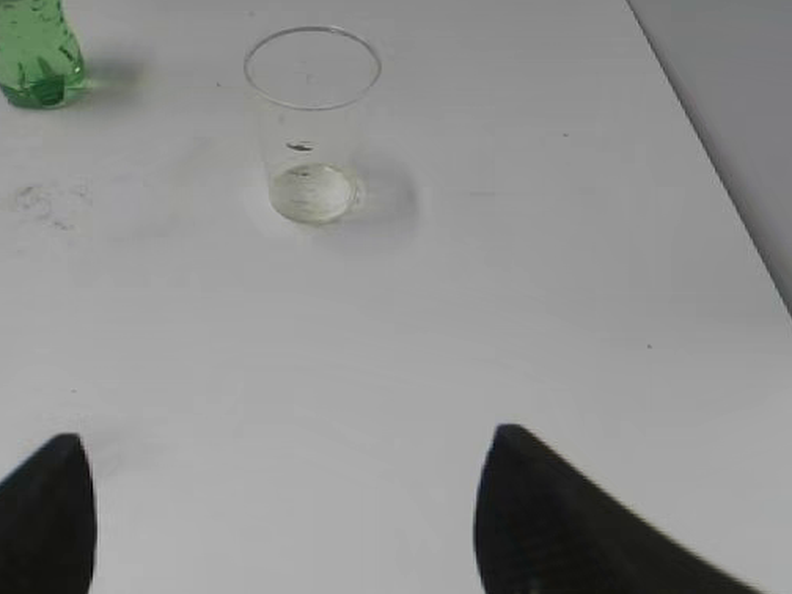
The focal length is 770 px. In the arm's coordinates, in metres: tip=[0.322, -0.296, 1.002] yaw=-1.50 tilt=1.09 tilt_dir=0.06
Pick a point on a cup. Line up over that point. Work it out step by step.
Cup: at (313, 150)
Going straight down, the gripper lands: below the image
Offset right in the image: about 0.021 m
Offset up in the image: about 0.278 m
Image right, in the arm's axes = (cos(yaw), sin(yaw)) = (cos(-1.50), sin(-1.50)) = (0.071, -0.997)
Image up, in the arm's axes = (-sin(yaw), cos(yaw)) = (0.997, 0.071)
Move = offset right * image right + offset up * image up = 0.021 * (0.071, -0.997) + 0.278 * (0.997, 0.071) = (0.279, -0.001) m
Target = tip + move = (0.322, -0.296) + (0.279, -0.001) = (0.601, -0.297) m
Distance to move = sqrt(0.279^2 + (-0.001)^2) = 0.279 m
Lined up before the move (within 0.02 m)? 0.279 >= 0.02, so no
